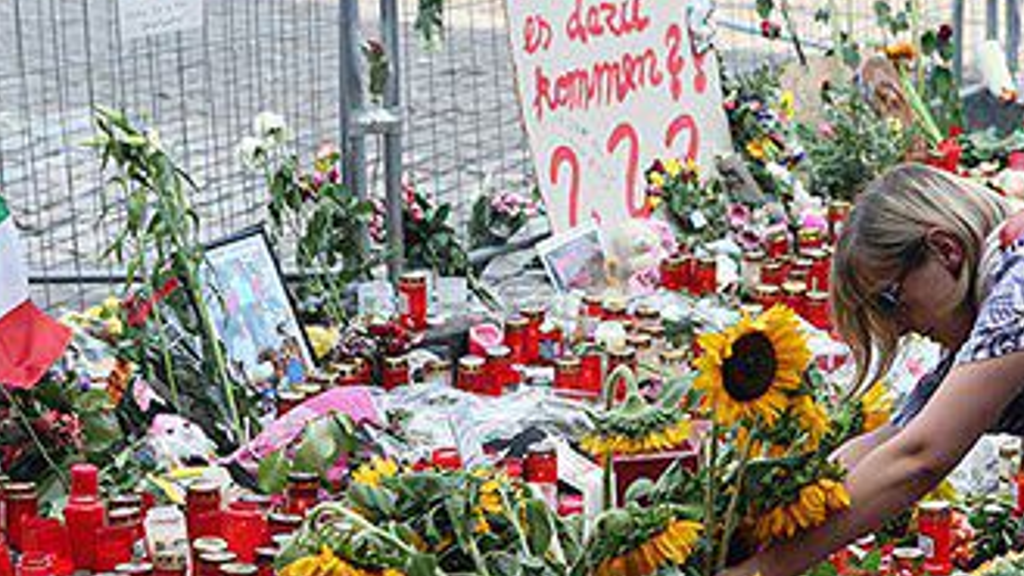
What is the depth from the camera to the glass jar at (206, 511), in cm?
509.4
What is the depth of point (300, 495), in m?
5.17
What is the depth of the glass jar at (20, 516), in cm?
529.7
